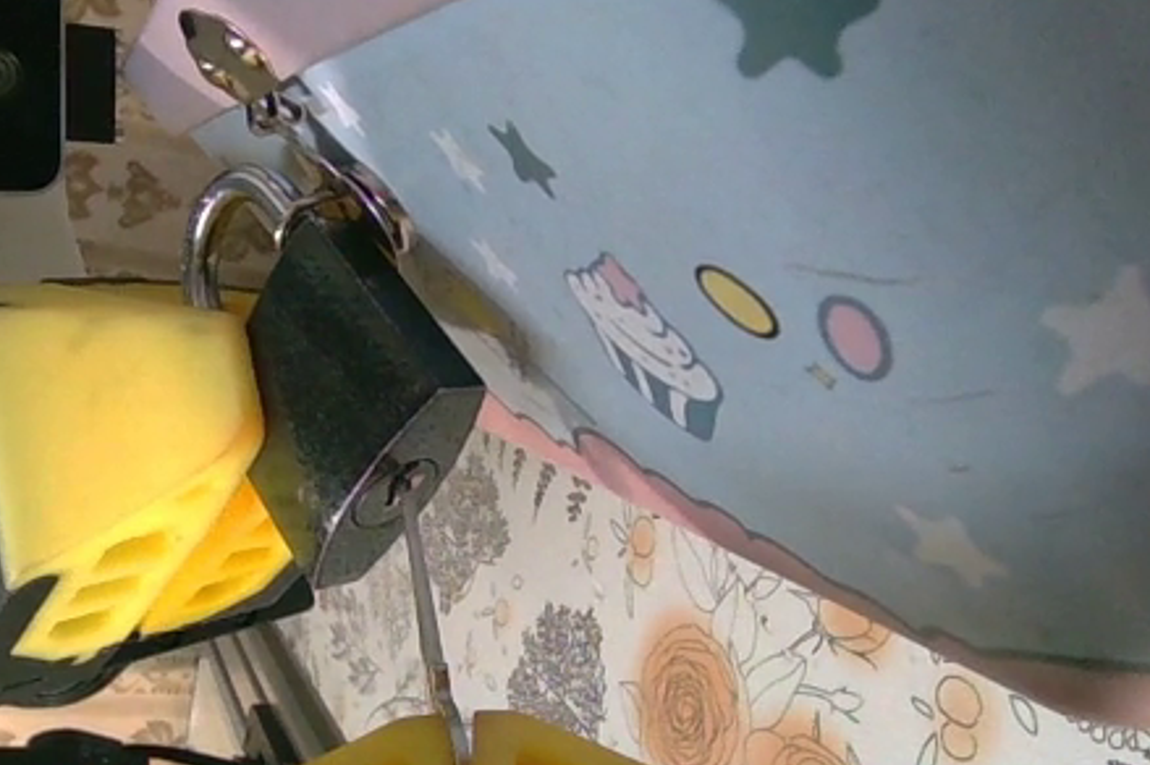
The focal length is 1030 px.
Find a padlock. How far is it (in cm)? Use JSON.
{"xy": [373, 394], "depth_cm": 10.6}
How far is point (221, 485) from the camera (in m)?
0.12
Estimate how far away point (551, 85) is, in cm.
6.5
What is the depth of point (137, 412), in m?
0.12
